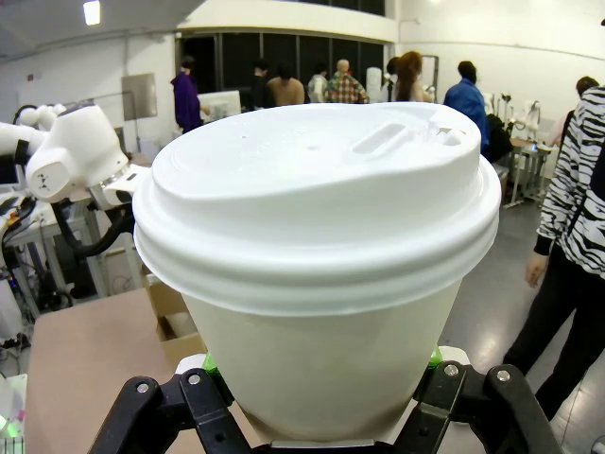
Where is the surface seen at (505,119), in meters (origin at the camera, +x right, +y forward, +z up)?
(2.935, 4.183, 1.687)

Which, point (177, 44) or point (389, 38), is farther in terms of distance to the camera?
point (389, 38)

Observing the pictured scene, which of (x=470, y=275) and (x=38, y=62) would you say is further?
(x=38, y=62)

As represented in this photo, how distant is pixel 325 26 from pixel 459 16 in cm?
270.7

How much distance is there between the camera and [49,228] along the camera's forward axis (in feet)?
5.528

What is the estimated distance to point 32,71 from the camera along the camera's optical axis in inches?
161.81

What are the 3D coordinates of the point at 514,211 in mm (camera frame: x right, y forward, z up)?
(2739, 3854, 319)

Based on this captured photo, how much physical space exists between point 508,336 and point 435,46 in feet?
18.590

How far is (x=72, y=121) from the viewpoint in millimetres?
433

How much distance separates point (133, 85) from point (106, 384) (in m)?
6.087

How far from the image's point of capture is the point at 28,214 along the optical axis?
1.769 m

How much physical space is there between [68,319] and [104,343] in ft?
0.601

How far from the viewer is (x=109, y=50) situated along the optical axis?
185.82 inches

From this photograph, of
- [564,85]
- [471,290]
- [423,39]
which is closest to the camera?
[471,290]

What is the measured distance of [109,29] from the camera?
14.149ft

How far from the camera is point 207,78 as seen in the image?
5.712 meters

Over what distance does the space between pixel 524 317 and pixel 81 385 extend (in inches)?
98.94

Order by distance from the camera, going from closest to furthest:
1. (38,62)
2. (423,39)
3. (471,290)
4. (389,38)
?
(471,290) → (38,62) → (423,39) → (389,38)

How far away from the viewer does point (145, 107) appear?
547.0cm

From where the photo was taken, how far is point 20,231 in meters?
1.638

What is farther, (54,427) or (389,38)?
(389,38)

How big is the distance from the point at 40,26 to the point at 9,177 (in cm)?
314.6

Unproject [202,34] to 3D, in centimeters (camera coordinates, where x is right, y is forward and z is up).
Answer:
(-183.0, 534.8, 368.1)
